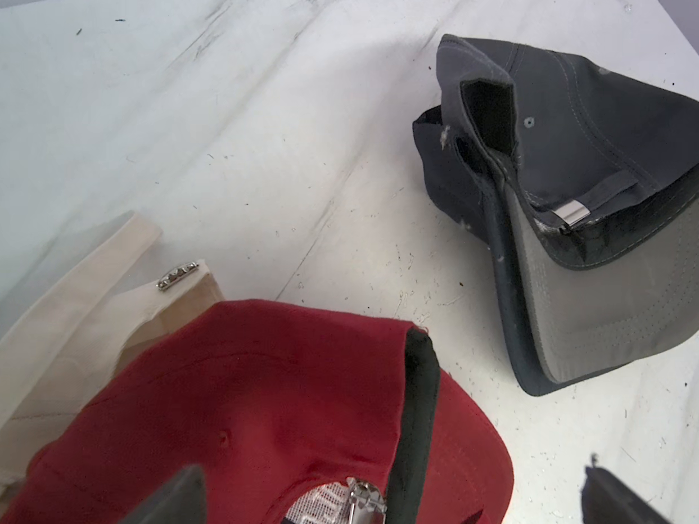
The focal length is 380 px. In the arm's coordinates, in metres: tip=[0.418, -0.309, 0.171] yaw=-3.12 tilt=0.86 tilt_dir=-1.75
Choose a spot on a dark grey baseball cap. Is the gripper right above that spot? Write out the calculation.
Dark grey baseball cap: pixel (572, 160)
Where the gripper would land: (356, 466)
Offset right in the picture ≈ 0.154 m
Offset up in the picture ≈ 0.189 m
Picture right, in the arm's axes = (cos(yaw), sin(yaw)) = (cos(-3.12), sin(-3.12)) = (-1.000, -0.022)
Picture up, in the arm's axes = (-sin(yaw), cos(yaw)) = (0.022, -1.000)
Move = offset right * picture right + offset up * picture up = 0.154 * (-1.000, -0.022) + 0.189 * (0.022, -1.000) = (-0.150, -0.192) m
New position = tip + move = (0.418, -0.309) + (-0.150, -0.192) = (0.268, -0.501) m
Distance to move = sqrt((-0.150)^2 + (-0.192)^2) = 0.244 m
Lined up (within 0.02 m)? 0.244 >= 0.02, so no
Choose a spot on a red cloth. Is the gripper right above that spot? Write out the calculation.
Red cloth: pixel (269, 392)
Where the gripper would land: (356, 466)
Offset right in the picture ≈ -0.040 m
Offset up in the picture ≈ 0.030 m
Picture right, in the arm's axes = (cos(yaw), sin(yaw)) = (cos(-3.12), sin(-3.12)) = (-1.000, -0.022)
Picture up, in the arm's axes = (-sin(yaw), cos(yaw)) = (0.022, -1.000)
Move = offset right * picture right + offset up * picture up = -0.040 * (-1.000, -0.022) + 0.030 * (0.022, -1.000) = (0.041, -0.029) m
New position = tip + move = (0.418, -0.309) + (0.041, -0.029) = (0.459, -0.338) m
Distance to move = sqrt(0.041^2 + (-0.029)^2) = 0.050 m
Lined up (within 0.02 m)? 0.050 >= 0.02, so no
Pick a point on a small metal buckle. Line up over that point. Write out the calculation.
Small metal buckle: pixel (175, 275)
Where the gripper would land: (356, 466)
Offset right in the picture ≈ -0.093 m
Offset up in the picture ≈ 0.083 m
Picture right, in the arm's axes = (cos(yaw), sin(yaw)) = (cos(-3.12), sin(-3.12)) = (-1.000, -0.022)
Picture up, in the arm's axes = (-sin(yaw), cos(yaw)) = (0.022, -1.000)
Move = offset right * picture right + offset up * picture up = -0.093 * (-1.000, -0.022) + 0.083 * (0.022, -1.000) = (0.095, -0.081) m
New position = tip + move = (0.418, -0.309) + (0.095, -0.081) = (0.513, -0.390) m
Distance to move = sqrt(0.095^2 + (-0.081)^2) = 0.125 m
Lined up to begin with (within 0.02 m)? 0.125 >= 0.02, so no
